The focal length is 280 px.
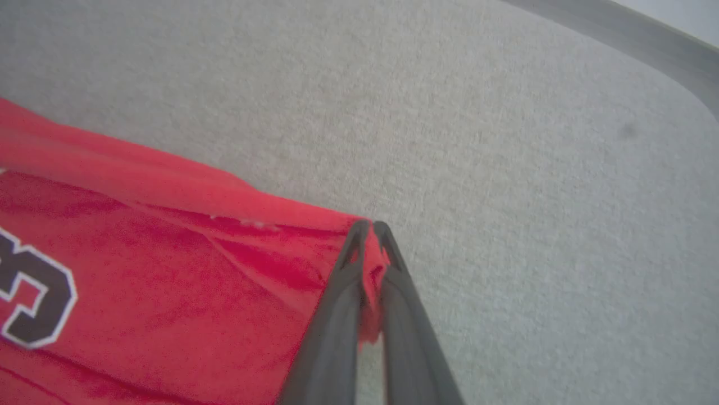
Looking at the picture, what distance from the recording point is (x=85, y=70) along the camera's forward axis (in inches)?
6.72

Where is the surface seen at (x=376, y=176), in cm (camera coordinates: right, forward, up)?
(1.0, 16.7, 1.5)

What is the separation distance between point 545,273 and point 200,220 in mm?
194

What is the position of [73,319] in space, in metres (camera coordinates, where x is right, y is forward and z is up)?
(-0.141, 0.129, -0.058)

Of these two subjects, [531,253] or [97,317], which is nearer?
[97,317]

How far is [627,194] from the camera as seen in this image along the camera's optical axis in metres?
0.19

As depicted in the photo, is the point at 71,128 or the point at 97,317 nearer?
the point at 97,317

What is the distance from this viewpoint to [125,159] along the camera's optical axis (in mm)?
148

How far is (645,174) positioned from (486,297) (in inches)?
6.43

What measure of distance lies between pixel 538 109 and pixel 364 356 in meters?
0.20

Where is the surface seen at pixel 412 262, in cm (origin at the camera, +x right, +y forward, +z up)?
(2.9, 15.3, -3.4)

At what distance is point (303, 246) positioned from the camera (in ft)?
0.47

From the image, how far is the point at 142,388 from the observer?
12.3 cm

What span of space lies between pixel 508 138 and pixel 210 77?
202 mm

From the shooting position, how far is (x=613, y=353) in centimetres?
15.2

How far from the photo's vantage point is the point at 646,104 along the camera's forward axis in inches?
8.83

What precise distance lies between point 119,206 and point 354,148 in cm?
13.3

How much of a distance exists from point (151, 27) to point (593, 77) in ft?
1.12

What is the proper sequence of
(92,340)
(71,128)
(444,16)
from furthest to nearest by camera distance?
(444,16)
(71,128)
(92,340)

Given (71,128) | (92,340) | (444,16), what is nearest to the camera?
(92,340)

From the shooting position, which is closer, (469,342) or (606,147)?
(469,342)

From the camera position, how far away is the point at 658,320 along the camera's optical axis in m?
0.16

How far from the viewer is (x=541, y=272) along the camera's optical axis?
0.16 m
